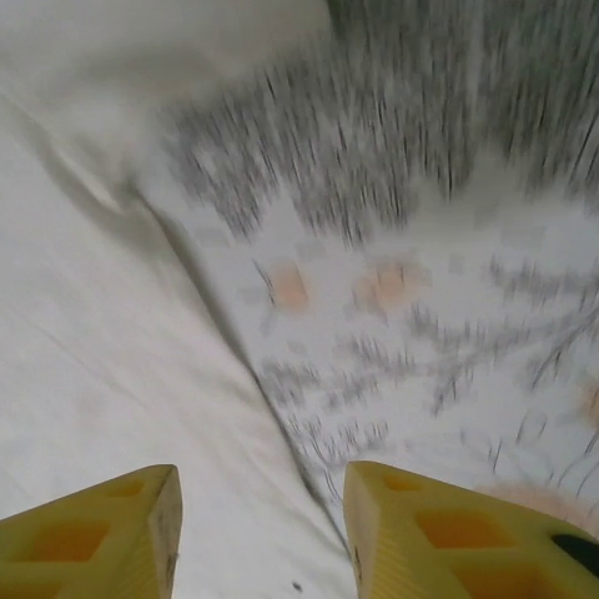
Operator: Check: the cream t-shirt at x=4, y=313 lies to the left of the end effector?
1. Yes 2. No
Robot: 1.
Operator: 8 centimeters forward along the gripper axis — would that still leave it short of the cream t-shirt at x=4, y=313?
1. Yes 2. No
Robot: 1.
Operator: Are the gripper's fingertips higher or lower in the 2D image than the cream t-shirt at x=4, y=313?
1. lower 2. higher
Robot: 1.
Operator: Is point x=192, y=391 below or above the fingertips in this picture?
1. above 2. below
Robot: 1.
